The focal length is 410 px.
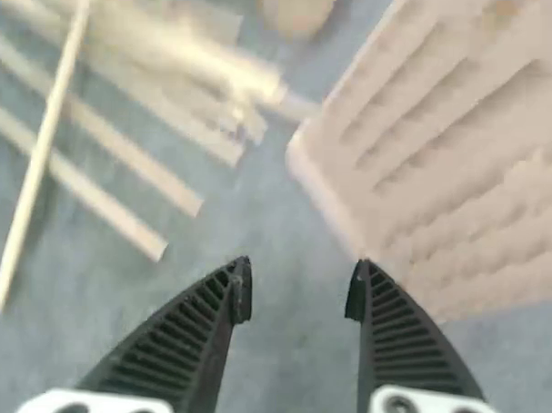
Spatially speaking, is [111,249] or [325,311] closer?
[111,249]

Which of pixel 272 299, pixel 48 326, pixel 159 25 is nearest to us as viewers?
pixel 48 326

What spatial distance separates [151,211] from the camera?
0.207 m

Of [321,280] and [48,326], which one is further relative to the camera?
[321,280]

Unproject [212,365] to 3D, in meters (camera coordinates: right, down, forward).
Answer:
(-0.015, 0.037, 0.096)

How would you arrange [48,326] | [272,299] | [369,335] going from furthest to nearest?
[272,299] → [48,326] → [369,335]

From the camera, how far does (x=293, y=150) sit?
24.9 centimetres

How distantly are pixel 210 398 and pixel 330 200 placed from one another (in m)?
0.163

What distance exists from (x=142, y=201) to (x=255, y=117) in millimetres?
87

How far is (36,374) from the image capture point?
168 mm

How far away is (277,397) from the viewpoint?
19.6 cm

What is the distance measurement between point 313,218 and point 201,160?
0.236 ft

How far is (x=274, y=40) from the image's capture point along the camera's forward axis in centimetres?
28.1

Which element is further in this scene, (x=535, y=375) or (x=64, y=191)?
(x=535, y=375)

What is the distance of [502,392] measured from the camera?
24.0 cm

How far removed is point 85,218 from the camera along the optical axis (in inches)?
7.69

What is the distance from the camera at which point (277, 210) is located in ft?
0.765

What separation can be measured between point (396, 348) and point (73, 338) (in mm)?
143

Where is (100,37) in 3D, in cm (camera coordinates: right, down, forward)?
(-9.6, -9.2, 22.7)

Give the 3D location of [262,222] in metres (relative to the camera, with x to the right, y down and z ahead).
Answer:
(-0.008, 0.009, 0.227)

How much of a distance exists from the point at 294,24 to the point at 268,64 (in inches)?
1.54

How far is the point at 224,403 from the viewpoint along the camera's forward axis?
0.615 feet

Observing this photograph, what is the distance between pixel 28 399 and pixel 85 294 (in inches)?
1.76
